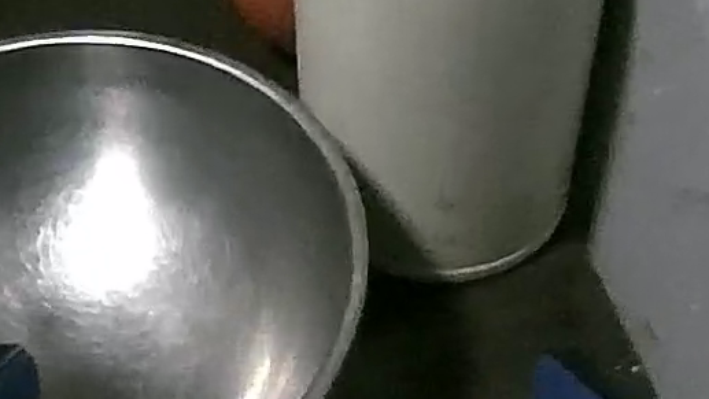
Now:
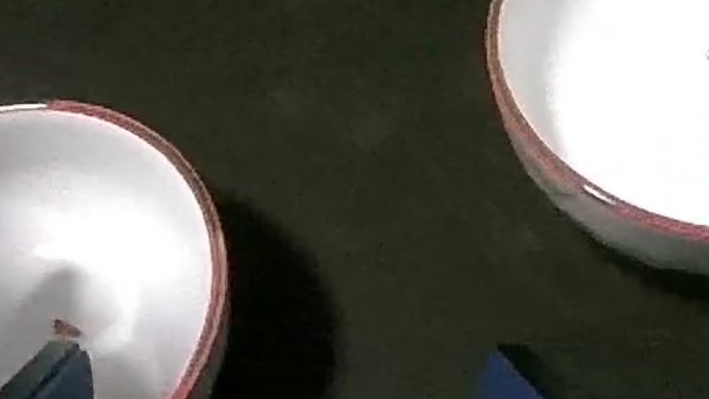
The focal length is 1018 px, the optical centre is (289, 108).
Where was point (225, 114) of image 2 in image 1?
out of view
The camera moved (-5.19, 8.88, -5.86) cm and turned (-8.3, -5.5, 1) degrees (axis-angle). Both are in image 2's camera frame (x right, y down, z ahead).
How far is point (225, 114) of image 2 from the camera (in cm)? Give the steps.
Same point in image 1: out of view, so can't triangulate
Estimated depth ≈ 24.2 cm
